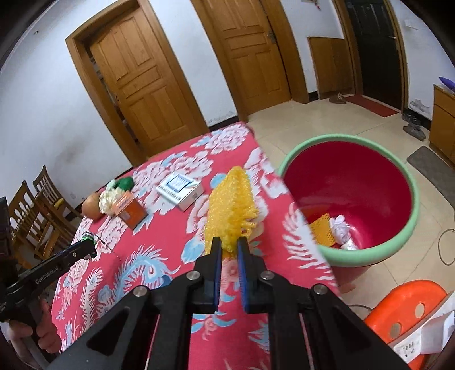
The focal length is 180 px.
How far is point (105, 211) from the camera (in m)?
0.309
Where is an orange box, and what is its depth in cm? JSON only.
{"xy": [127, 207], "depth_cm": 25.5}
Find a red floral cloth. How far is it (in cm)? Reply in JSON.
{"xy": [149, 255], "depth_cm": 22.1}
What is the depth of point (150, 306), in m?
0.060
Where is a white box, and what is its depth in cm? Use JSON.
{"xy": [181, 189], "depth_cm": 27.2}
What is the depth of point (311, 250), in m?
0.153
